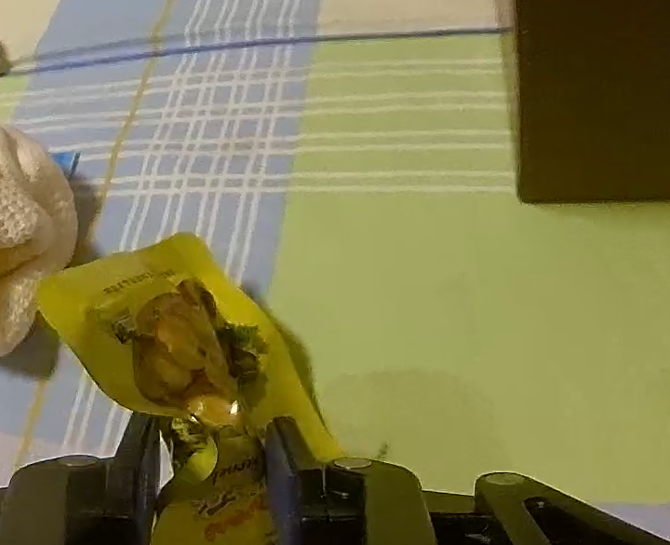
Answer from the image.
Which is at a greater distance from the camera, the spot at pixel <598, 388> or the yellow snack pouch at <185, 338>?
the spot at pixel <598, 388>
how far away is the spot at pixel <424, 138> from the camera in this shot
24.2 cm
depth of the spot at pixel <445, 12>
26.8 cm
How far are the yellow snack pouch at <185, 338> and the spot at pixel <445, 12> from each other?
19.2 cm
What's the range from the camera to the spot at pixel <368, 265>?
22.3 cm
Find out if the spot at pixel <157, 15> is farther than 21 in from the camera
no
